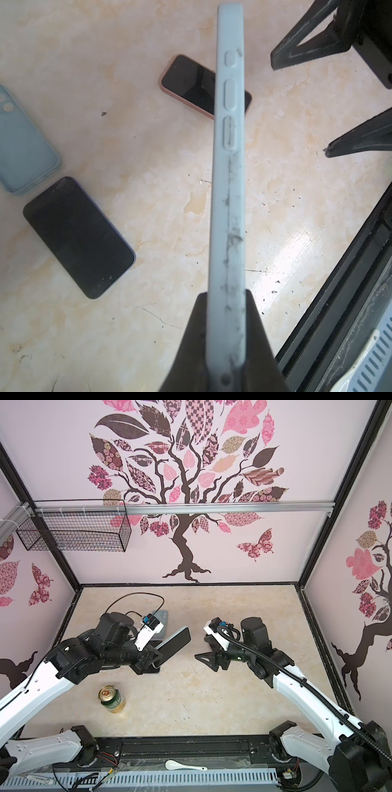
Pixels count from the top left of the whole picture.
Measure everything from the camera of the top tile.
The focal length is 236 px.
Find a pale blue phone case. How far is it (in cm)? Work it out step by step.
Position in the image: (228, 154)
Opposite edges: (211, 198), (244, 198)
Size in pixels = 244 - 211 = 33 px
Real size ≈ 1.0 cm
Depth = focal length * real size / size in pixels = 236 * 1.0 / 33 = 7.2 cm
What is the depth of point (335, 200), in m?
0.399
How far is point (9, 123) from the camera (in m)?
0.334
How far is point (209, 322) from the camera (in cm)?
6.3
